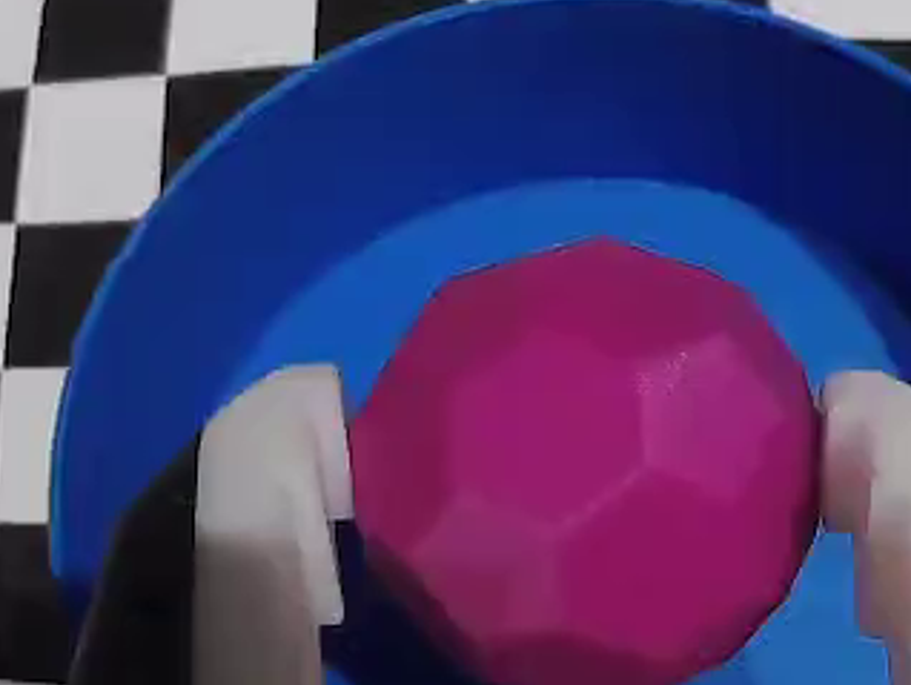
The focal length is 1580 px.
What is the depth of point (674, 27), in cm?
15.8
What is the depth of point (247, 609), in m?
0.09
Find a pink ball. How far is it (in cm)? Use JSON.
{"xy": [585, 468], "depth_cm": 11.5}
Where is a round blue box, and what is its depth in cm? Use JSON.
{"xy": [505, 96], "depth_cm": 16.9}
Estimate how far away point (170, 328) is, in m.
0.15
